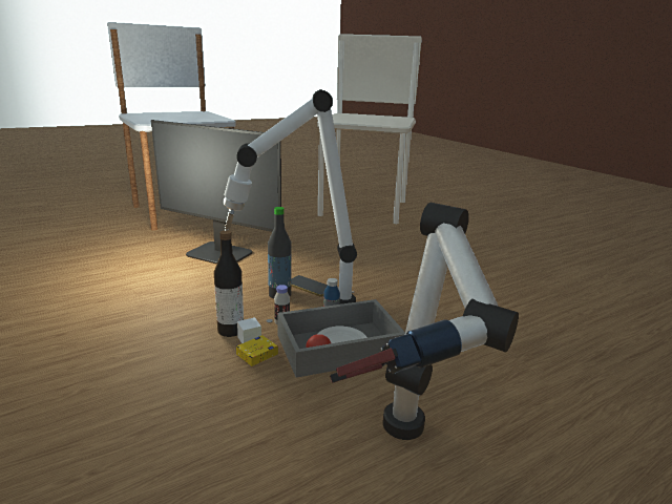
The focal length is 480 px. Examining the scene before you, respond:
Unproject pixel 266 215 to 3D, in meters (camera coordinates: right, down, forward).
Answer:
(-0.253, -0.131, 1.731)

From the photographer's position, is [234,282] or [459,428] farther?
[234,282]

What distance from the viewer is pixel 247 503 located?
0.852m

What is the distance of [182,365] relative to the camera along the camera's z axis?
1218 mm

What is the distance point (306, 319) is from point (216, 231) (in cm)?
69.5

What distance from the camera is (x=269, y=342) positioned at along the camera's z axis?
128.0cm

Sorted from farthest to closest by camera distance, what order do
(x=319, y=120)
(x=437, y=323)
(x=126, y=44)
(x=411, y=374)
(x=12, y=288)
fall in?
(x=126, y=44)
(x=12, y=288)
(x=319, y=120)
(x=411, y=374)
(x=437, y=323)

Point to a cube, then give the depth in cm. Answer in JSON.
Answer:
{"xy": [248, 330], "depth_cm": 129.6}

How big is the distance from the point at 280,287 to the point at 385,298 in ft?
1.278

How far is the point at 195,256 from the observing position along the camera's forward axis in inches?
72.53

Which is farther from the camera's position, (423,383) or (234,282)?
(234,282)

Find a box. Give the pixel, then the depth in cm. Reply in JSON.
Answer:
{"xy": [256, 350], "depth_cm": 124.6}

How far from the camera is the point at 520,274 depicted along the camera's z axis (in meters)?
1.816

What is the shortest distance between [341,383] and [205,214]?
97.9 centimetres

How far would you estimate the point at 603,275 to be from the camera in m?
1.834

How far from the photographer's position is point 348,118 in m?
2.389

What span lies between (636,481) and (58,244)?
2.045 metres

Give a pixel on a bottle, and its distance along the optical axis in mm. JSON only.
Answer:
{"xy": [228, 289], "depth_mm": 1293}

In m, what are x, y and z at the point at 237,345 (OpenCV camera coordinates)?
(-0.260, 0.248, 1.261)

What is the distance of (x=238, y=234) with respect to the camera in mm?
2109
